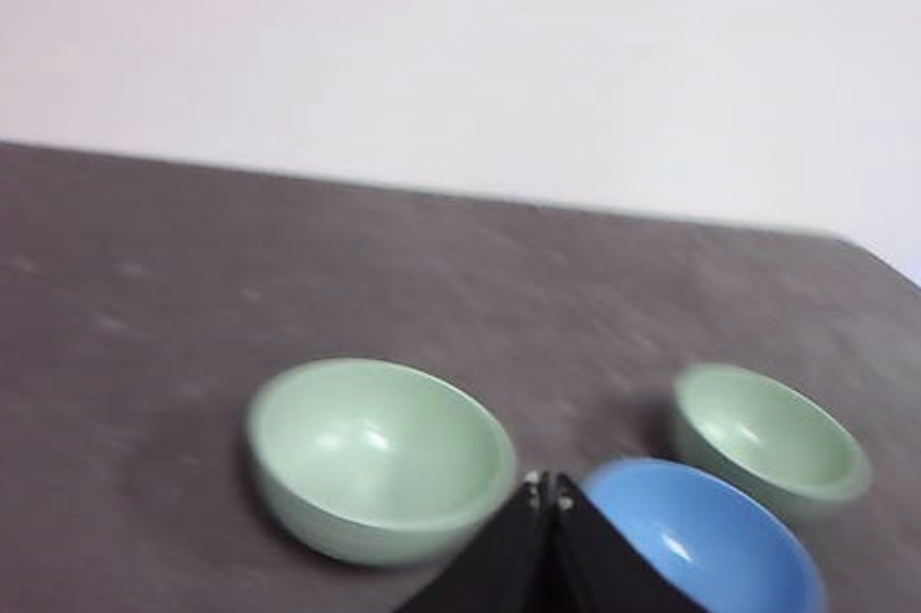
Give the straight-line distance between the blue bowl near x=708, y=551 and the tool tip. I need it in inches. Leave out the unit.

16.6

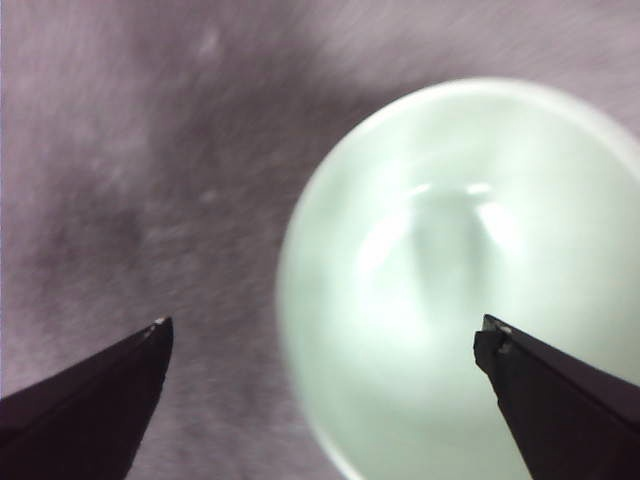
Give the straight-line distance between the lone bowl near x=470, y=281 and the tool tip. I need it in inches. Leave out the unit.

3.9

